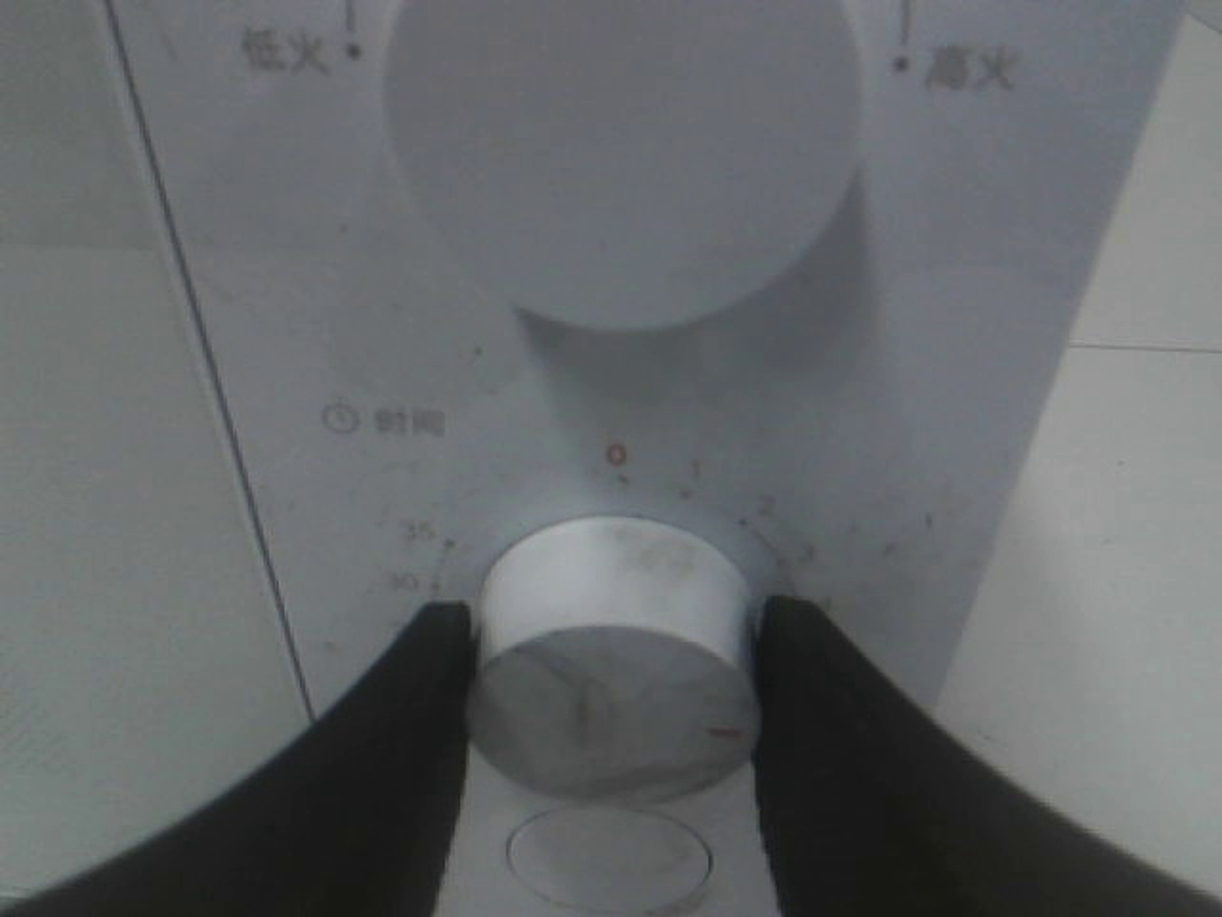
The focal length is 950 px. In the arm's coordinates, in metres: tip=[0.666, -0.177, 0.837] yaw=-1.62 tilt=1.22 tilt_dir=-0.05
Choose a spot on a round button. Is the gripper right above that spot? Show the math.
Round button: pixel (606, 854)
Going straight down, the gripper lands at: (612, 669)
Gap right in the image ≈ 0.002 m
Gap up in the image ≈ 0.006 m (measured parallel to the ground, though from here the point appears below the landing spot)
Image right, in the arm's axes = (cos(yaw), sin(yaw)) = (cos(-1.62), sin(-1.62)) = (-0.049, -0.999)
Image up, in the arm's axes = (-sin(yaw), cos(yaw)) = (0.999, -0.049)
Move = gap right * image right + gap up * image up = 0.002 * (-0.049, -0.999) + 0.006 * (0.999, -0.049) = (0.006, -0.002) m
Target = tip + move = (0.666, -0.177) + (0.006, -0.002) = (0.672, -0.179) m
Distance to move = sqrt(0.006^2 + (-0.002)^2) = 0.006 m
Lined up (within 0.02 m)? 0.006 < 0.02, so yes
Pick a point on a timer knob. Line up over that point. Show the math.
Timer knob: pixel (606, 669)
Going straight down, the gripper lands at: (612, 669)
Gap right in the image ≈ -0.001 m
Gap up in the image ≈ -0.006 m
Image right, in the arm's axes = (cos(yaw), sin(yaw)) = (cos(-1.62), sin(-1.62)) = (-0.049, -0.999)
Image up, in the arm's axes = (-sin(yaw), cos(yaw)) = (0.999, -0.049)
Move = gap right * image right + gap up * image up = -0.001 * (-0.049, -0.999) + (-0.006) * (0.999, -0.049) = (-0.006, 0.001) m
Target = tip + move = (0.666, -0.177) + (-0.006, 0.001) = (0.660, -0.176) m
Distance to move = sqrt((-0.006)^2 + 0.001^2) = 0.006 m
Lined up before moving (within 0.02 m)? 0.006 < 0.02, so yes
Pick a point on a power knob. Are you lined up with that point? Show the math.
Power knob: pixel (623, 151)
Going straight down, the gripper lands at: (612, 669)
Gap right in the image ≈ -0.002 m
Gap up in the image ≈ -0.001 m
Image right, in the arm's axes = (cos(yaw), sin(yaw)) = (cos(-1.62), sin(-1.62)) = (-0.049, -0.999)
Image up, in the arm's axes = (-sin(yaw), cos(yaw)) = (0.999, -0.049)
Move = gap right * image right + gap up * image up = -0.002 * (-0.049, -0.999) + (-0.001) * (0.999, -0.049) = (-0.001, 0.002) m
Target = tip + move = (0.666, -0.177) + (-0.001, 0.002) = (0.665, -0.175) m
Distance to move = sqrt((-0.001)^2 + 0.002^2) = 0.002 m
Lined up (within 0.02 m)? 0.002 < 0.02, so yes
